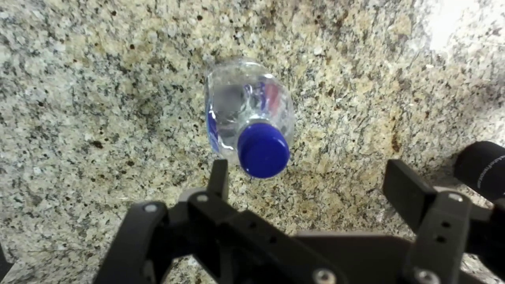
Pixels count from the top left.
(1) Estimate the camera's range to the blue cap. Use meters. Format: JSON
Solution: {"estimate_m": 0.164}
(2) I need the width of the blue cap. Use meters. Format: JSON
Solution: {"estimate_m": 0.029}
